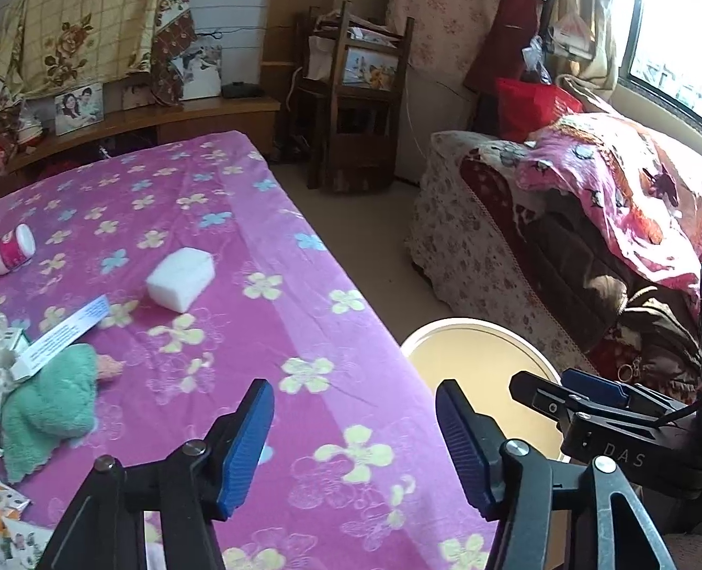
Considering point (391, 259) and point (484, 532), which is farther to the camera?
point (391, 259)

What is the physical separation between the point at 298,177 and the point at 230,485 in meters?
1.63

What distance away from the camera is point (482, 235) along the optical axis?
0.75 metres

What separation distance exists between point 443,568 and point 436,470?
0.240 feet

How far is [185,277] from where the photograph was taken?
25.4cm

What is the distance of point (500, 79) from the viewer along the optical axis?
0.83 metres

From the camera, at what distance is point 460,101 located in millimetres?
1358

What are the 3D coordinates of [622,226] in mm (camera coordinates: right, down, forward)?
(569, -135, 489)

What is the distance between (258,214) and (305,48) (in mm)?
1413

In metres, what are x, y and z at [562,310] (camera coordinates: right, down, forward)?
(0.418, 0.045, 0.535)

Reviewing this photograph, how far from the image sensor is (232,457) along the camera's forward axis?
0.07 m

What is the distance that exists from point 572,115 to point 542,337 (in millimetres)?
571

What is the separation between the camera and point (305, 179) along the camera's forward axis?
155.6 centimetres

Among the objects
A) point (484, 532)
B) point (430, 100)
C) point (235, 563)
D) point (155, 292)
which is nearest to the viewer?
point (235, 563)

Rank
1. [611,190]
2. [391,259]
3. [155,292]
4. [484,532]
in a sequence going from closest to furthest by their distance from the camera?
[484,532] < [155,292] < [611,190] < [391,259]

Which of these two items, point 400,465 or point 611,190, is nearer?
point 400,465

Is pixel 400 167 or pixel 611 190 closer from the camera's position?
pixel 611 190

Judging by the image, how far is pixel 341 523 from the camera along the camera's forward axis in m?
0.16

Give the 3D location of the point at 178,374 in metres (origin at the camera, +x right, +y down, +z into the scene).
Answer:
(-0.132, 0.067, 0.214)

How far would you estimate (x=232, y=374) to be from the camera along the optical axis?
0.22m

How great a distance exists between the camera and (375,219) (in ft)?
4.39

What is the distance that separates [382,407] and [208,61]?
5.526 ft

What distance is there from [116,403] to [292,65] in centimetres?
173.6
